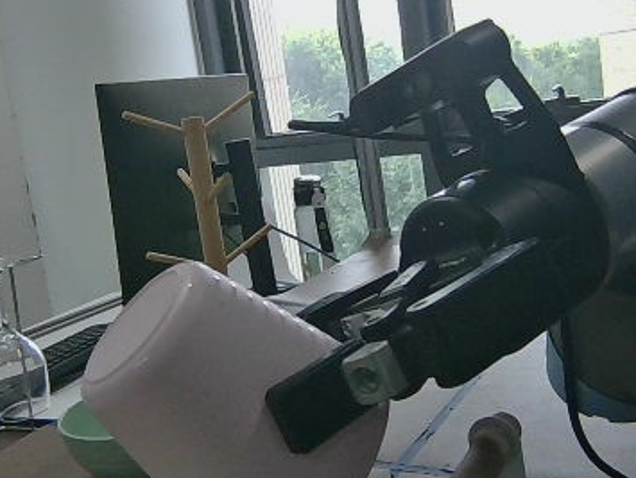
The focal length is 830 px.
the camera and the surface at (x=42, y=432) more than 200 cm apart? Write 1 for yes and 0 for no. 0
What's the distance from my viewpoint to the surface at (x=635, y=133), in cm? approximately 38.0 cm
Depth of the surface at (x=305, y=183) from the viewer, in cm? approximately 154.2 cm
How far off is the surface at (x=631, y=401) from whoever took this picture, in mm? approximately 442 mm
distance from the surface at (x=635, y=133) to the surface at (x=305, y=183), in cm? approximately 117.5 cm
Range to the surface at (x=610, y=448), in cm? approximately 65.1 cm
